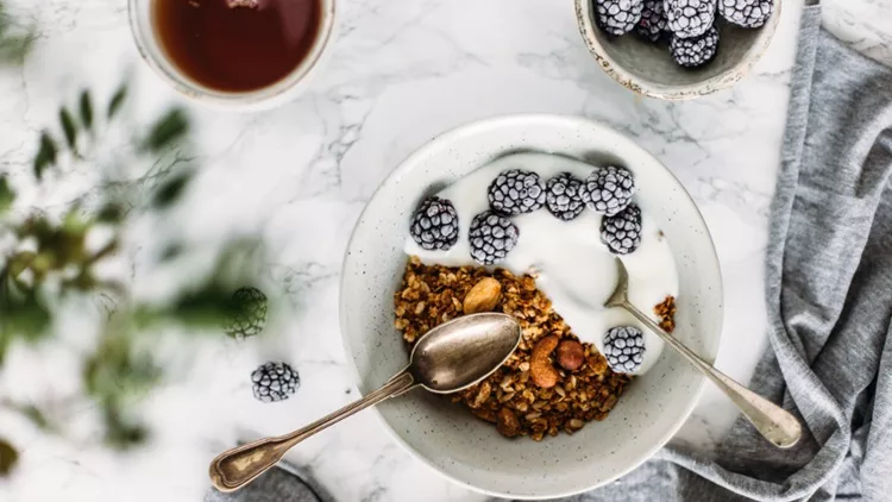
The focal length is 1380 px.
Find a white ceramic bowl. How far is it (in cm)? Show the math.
Pixel: (454, 422)
Edge pixels: (426, 148), (619, 476)
Size in the image = √((619 − 426)² + (476 − 148)²) = 381 px
Actual size ≈ 17.5 cm
Distance from the camera = focal length × actual size / size in the image = 1380 × 17.5 / 381 = 63.4 cm
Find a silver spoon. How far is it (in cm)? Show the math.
Pixel: (427, 370)
Edge pixels: (211, 482), (517, 325)
Size in the image = √((517 − 211)² + (482 − 325)²) = 344 px
Actual size ≈ 15.9 cm
Distance from the camera = focal length × actual size / size in the image = 1380 × 15.9 / 344 = 63.8 cm
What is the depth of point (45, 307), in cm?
68.2
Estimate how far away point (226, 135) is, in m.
0.666
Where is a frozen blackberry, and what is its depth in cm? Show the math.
Pixel: (434, 224)
Edge pixels: (433, 249), (435, 196)
Size in the image = √((435 − 433)² + (249 − 196)²) = 53 px
Actual size ≈ 2.4 cm
Distance from the camera = focal length × actual size / size in the image = 1380 × 2.4 / 53 = 62.5 cm
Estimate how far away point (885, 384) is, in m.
0.652
